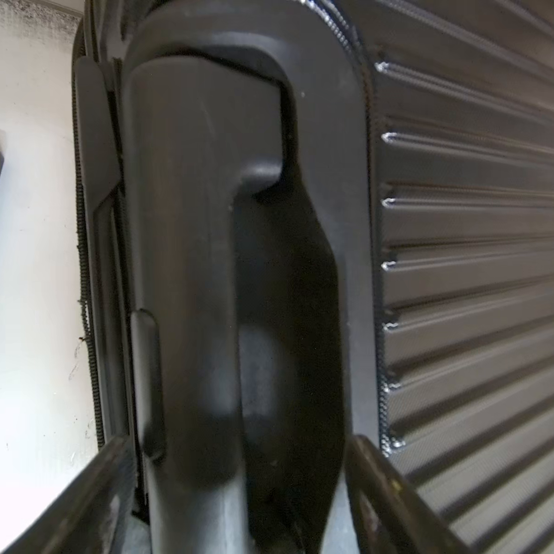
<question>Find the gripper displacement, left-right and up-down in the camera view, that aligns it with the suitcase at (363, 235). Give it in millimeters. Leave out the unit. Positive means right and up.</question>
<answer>(40, 54)</answer>
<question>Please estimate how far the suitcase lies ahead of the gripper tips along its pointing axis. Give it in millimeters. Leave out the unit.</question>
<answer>32</answer>
